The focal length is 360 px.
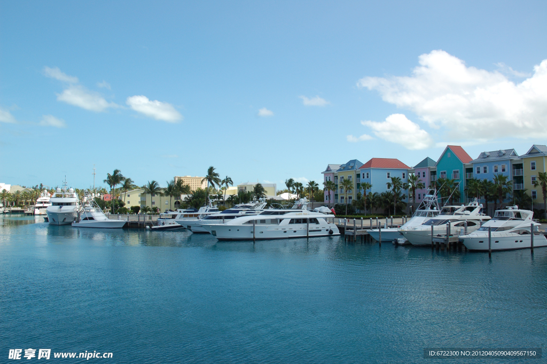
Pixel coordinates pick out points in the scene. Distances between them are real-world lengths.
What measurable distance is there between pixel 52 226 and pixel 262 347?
233ft

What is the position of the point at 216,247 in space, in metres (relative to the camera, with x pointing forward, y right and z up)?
(41.78, -6.60, -7.62)

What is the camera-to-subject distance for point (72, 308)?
19844 mm

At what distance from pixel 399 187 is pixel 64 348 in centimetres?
6271

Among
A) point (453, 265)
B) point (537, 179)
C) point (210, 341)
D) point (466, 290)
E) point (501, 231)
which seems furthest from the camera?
point (537, 179)

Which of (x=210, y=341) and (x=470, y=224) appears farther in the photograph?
(x=470, y=224)

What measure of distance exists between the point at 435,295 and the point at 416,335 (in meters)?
6.34

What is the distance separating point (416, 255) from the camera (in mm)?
34969

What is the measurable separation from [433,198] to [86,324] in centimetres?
4075

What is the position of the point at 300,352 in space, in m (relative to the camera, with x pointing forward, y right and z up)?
(14.87, 1.11, -7.04)

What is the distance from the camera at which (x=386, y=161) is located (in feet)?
247

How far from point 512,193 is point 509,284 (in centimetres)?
3717

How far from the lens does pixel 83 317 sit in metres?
18.6

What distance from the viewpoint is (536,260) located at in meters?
31.5

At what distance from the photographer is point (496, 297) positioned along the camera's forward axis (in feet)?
69.7

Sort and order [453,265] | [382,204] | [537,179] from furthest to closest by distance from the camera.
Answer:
1. [382,204]
2. [537,179]
3. [453,265]

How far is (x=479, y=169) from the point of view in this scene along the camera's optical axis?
61.0m

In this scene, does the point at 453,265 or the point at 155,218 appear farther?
the point at 155,218

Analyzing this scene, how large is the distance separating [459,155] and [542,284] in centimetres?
4508

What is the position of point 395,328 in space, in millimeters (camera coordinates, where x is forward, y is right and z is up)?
(17172, 5796, -6980)

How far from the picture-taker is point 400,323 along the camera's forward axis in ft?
58.1

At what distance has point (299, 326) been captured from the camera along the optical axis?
1734 cm

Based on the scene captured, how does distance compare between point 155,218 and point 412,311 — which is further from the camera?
point 155,218
